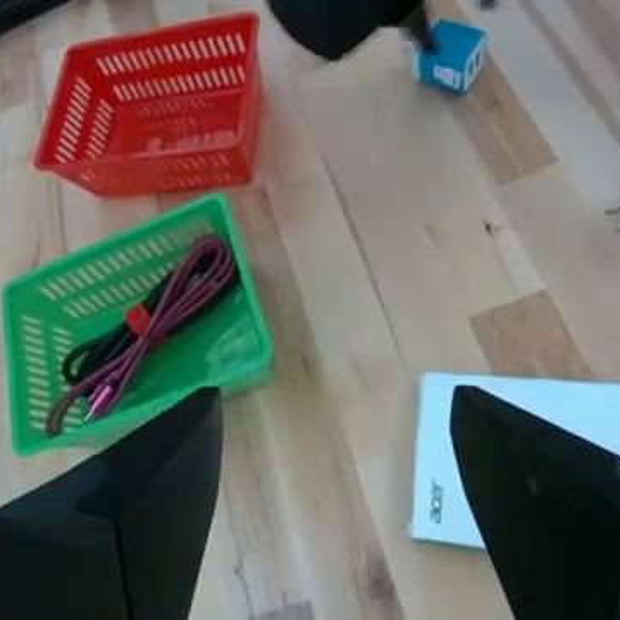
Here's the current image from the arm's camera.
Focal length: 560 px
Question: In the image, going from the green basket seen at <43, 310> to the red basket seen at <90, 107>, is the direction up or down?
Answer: Up

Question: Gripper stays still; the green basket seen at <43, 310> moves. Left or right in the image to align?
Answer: Right

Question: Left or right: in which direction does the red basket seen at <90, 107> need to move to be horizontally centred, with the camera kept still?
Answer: Right

